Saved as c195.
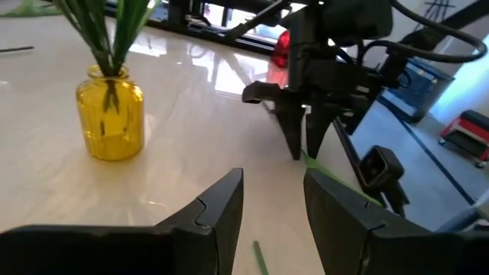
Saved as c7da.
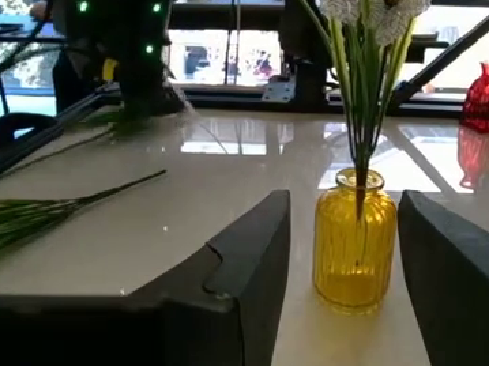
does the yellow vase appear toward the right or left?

right

